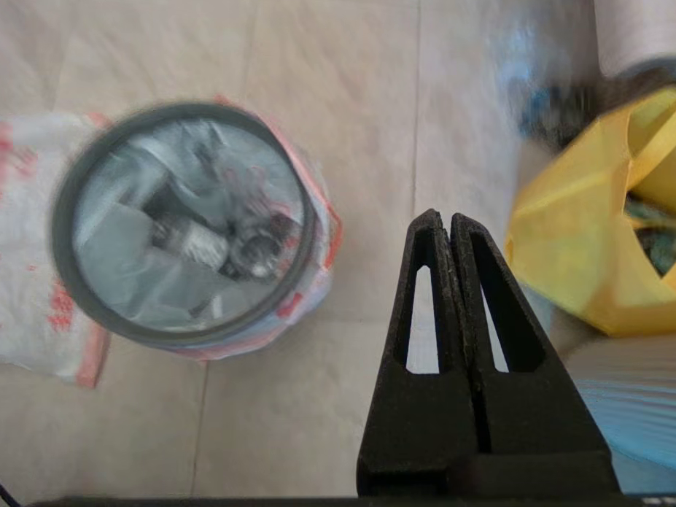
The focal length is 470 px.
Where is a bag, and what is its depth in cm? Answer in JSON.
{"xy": [16, 323], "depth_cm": 64.2}
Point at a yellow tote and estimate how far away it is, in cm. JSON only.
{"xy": [654, 150], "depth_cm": 52.8}
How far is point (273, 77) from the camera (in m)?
0.82
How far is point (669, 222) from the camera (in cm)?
54.0
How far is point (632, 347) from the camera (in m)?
0.55
